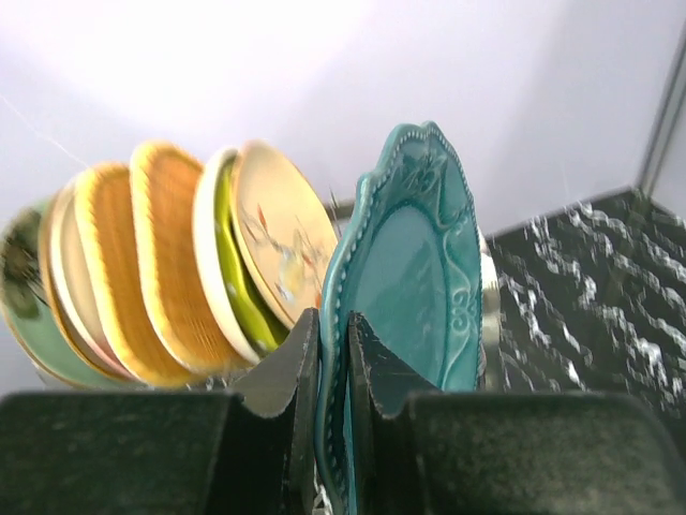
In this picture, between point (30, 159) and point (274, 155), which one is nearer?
point (274, 155)

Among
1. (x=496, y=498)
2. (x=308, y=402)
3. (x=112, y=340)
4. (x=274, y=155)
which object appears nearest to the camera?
(x=496, y=498)

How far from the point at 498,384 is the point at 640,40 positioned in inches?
24.73

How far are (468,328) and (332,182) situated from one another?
1.682ft

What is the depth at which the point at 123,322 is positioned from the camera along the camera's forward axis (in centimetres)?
29.7

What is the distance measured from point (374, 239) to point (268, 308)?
0.511ft

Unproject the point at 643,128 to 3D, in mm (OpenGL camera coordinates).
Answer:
(602, 268, -831)

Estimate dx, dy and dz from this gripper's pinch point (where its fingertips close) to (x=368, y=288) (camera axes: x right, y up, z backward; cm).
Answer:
(1.2, 0.8, -2.2)

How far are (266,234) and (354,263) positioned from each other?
22.9 centimetres

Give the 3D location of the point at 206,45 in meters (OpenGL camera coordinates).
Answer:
(-0.181, 0.281, -0.541)

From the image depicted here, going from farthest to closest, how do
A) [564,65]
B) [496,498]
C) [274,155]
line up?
[564,65] → [274,155] → [496,498]

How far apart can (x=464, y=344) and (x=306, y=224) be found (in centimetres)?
22.2

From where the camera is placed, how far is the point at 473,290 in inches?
10.06

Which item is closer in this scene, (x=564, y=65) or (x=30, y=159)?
(x=30, y=159)

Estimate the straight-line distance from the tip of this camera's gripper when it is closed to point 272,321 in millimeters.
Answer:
172

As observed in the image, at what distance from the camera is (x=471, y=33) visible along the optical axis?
2.036 ft

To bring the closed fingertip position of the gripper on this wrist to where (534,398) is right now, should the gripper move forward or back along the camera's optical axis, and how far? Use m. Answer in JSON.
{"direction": "back", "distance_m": 0.116}

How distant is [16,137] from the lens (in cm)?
55.0

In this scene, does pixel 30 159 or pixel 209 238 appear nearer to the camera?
pixel 209 238

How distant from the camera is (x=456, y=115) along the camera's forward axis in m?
0.703

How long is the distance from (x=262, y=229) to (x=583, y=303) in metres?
0.643

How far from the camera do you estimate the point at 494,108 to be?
0.714 meters

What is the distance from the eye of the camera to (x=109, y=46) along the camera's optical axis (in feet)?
1.686

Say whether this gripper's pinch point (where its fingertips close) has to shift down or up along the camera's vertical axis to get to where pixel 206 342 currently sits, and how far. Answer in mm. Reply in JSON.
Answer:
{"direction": "down", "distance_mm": 41}

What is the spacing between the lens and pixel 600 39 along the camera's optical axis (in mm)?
682

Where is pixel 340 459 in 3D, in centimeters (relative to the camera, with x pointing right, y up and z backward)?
(-0.1, -5.7, -11.9)

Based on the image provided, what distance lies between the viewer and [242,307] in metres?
0.294
